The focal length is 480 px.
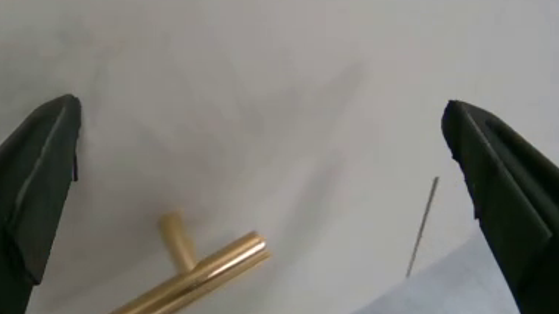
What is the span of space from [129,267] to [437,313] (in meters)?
0.458

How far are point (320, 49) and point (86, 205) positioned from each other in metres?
0.120

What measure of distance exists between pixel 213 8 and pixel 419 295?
0.530 m

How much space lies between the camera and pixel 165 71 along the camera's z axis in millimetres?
172

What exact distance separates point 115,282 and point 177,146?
0.092 m

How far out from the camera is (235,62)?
189 millimetres

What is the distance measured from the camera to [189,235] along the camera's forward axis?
0.249m

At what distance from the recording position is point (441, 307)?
0.600 m

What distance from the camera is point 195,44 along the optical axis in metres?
0.172

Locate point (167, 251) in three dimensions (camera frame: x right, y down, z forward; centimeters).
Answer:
(-5.9, 4.9, 25.1)

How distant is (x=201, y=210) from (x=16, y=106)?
0.115m

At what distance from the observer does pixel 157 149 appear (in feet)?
0.639

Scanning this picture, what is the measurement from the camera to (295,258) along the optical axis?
13.80 inches

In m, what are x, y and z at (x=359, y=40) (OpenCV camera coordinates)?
(0.036, -0.053, 0.220)

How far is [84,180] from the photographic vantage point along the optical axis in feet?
0.602

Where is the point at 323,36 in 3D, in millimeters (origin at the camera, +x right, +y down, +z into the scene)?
(19, -52, 206)

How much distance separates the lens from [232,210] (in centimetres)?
25.6
